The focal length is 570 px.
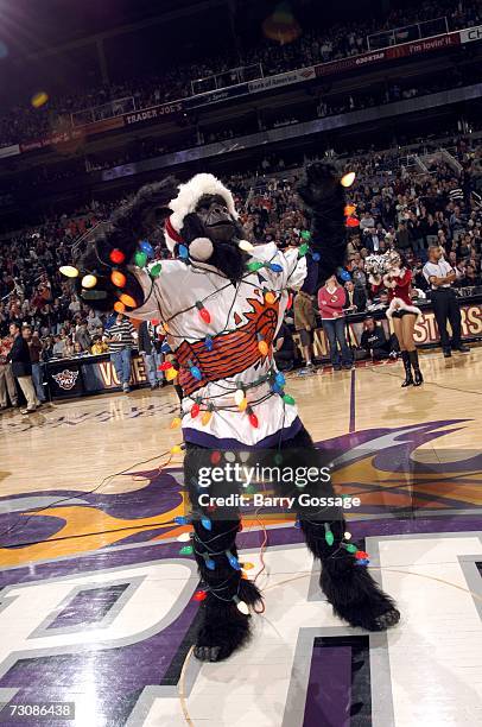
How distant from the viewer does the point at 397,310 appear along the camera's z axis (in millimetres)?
6332

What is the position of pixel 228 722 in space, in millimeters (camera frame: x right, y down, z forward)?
(-39, 1117, 1777)

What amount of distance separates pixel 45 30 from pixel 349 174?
2599cm

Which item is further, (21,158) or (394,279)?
(21,158)

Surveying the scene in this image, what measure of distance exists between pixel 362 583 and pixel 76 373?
923cm

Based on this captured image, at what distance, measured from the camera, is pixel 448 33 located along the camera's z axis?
1819cm

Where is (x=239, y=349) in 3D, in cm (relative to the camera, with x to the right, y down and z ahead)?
(-1, -5, 213)

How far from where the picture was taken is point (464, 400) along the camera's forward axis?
532cm

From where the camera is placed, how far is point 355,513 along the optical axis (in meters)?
3.10

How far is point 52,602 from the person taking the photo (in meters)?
2.70

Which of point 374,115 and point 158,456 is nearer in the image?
point 158,456

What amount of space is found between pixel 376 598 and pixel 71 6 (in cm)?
2498

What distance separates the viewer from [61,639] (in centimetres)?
238

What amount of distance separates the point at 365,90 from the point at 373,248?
1143cm

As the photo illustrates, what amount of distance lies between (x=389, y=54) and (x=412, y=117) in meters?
2.62

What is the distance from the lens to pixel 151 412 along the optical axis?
7.52 meters

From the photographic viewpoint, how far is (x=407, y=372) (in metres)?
6.48

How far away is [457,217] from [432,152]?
6.40 meters

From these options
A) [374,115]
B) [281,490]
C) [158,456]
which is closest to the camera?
[281,490]

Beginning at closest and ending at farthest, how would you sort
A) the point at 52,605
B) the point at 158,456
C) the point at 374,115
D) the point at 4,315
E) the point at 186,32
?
the point at 52,605
the point at 158,456
the point at 4,315
the point at 374,115
the point at 186,32

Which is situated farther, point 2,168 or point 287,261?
point 2,168

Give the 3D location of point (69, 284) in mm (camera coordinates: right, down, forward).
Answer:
(-585, -269, 1949)

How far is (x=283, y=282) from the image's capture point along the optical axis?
228 centimetres
